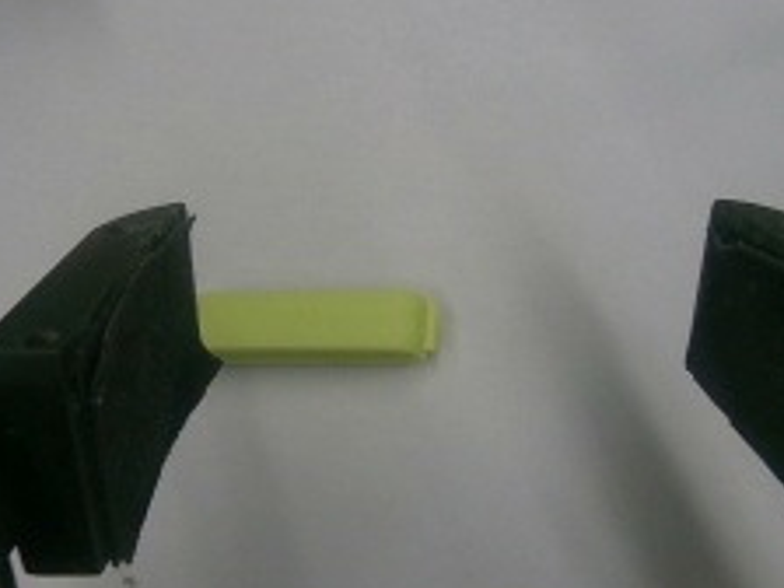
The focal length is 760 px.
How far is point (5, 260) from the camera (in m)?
0.20
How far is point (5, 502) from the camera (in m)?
0.07
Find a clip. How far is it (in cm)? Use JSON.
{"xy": [316, 323], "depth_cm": 15.4}
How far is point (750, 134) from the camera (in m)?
0.16
